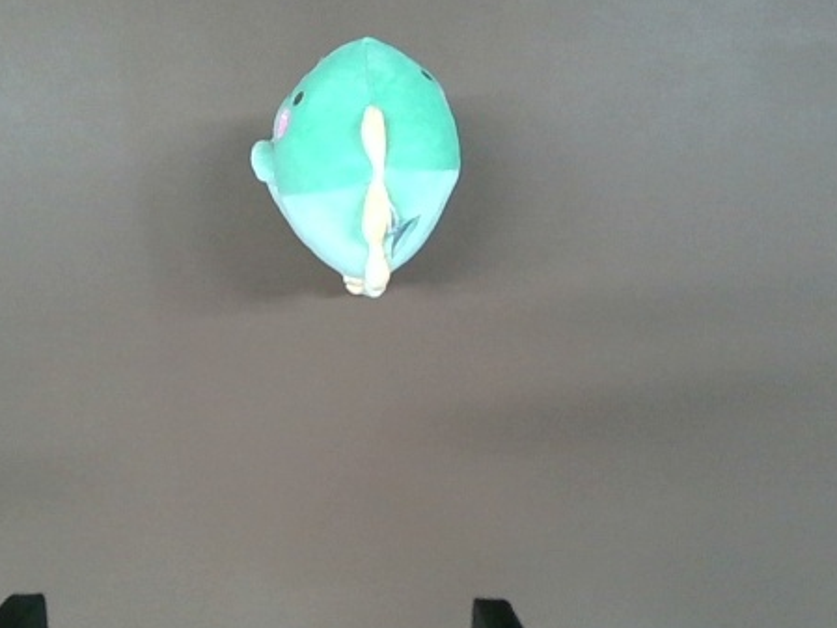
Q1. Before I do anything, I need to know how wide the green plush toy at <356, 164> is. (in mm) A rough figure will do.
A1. 105 millimeters

